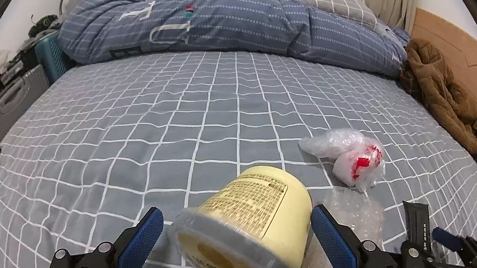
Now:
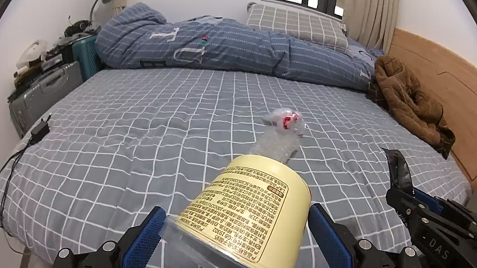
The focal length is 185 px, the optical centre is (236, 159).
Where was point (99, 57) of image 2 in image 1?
[66, 54]
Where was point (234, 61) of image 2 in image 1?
[234, 37]
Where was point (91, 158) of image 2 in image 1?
[18, 250]
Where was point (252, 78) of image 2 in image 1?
[262, 60]
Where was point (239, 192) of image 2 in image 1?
moved
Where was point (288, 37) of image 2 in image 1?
[306, 6]
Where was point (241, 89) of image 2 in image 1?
[248, 78]
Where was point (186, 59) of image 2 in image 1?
[166, 40]
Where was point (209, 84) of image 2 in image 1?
[197, 72]
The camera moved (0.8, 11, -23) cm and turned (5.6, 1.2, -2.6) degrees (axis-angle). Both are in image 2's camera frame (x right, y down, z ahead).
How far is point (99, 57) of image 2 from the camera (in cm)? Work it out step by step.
Match in image 1: (66, 54)
Lens distortion: too large to triangulate
Estimated depth ≈ 75.0 cm
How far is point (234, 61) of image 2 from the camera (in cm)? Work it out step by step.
Match in image 1: (234, 37)
Lens distortion: too large to triangulate
Estimated depth ≈ 75.7 cm
